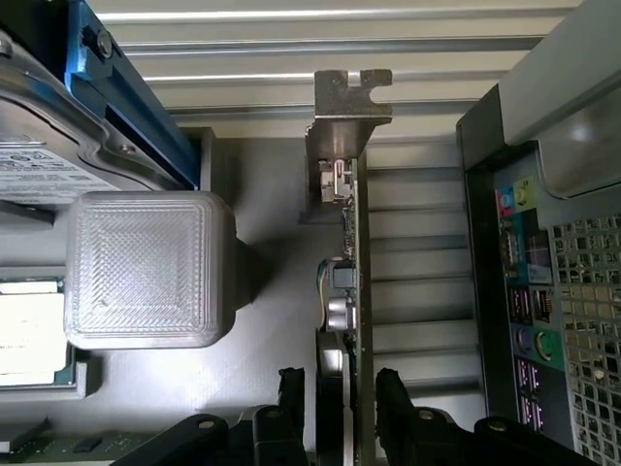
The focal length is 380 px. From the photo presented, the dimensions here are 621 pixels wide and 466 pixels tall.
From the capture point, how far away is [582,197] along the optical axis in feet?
0.47

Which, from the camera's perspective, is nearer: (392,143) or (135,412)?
(135,412)

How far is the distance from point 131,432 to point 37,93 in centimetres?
17.6

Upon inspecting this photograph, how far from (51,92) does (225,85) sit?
0.15 metres

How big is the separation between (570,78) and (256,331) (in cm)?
17.4

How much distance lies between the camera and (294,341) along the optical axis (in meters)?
0.20

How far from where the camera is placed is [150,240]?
6.6 centimetres

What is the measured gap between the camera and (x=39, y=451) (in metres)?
0.17

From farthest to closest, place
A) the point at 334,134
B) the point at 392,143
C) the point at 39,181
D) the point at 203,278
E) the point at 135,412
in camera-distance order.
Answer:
the point at 392,143 > the point at 135,412 > the point at 39,181 > the point at 334,134 > the point at 203,278

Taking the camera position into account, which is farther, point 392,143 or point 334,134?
point 392,143

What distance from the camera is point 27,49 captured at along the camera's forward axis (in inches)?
2.85

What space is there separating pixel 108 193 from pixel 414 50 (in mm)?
218

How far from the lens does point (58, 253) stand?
0.20 metres

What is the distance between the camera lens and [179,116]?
0.22 metres

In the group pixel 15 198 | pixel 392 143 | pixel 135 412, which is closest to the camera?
pixel 15 198

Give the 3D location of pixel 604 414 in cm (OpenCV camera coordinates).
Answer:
(10.8, 6.5, 13.9)

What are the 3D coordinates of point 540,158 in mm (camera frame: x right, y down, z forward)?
(102, -35, 167)

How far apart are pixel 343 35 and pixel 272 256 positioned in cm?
14.1

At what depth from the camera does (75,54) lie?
0.267 ft

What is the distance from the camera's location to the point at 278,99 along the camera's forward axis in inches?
8.87

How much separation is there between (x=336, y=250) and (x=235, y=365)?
8.1 cm

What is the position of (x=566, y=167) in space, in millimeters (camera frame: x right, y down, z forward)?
(105, -29, 154)

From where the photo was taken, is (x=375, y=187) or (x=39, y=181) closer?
(x=39, y=181)
